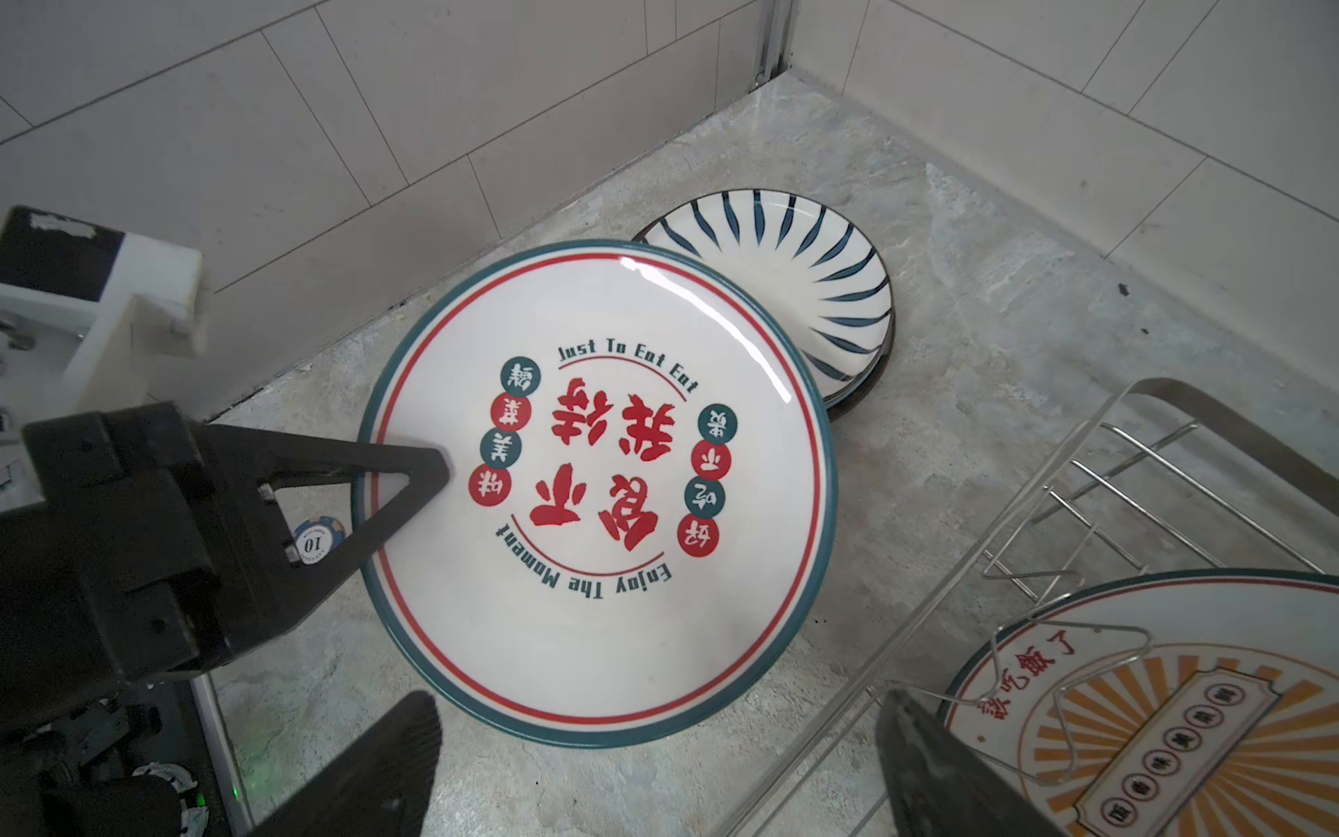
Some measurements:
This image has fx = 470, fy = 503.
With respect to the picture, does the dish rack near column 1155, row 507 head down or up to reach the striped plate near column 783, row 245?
Up.
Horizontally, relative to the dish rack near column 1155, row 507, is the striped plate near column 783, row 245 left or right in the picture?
Left.
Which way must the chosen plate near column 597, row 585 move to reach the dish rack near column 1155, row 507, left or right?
Right.
